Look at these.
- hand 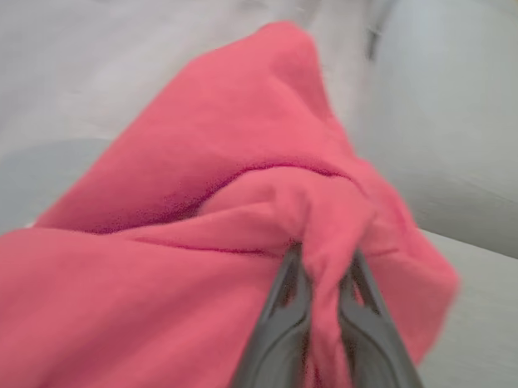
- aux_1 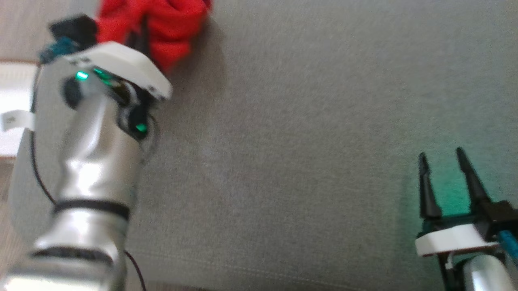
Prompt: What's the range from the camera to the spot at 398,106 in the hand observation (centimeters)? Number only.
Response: 71.2

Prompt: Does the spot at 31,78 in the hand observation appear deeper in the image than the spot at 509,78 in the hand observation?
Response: Yes.

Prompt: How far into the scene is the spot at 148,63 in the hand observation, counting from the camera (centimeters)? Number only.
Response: 123.9

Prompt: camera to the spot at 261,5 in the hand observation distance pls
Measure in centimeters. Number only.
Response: 181.6

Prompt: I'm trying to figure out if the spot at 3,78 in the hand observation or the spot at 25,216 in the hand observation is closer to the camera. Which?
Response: spot at 25,216 in the hand observation

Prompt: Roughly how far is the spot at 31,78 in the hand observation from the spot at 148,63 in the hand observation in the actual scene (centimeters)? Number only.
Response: 30.1

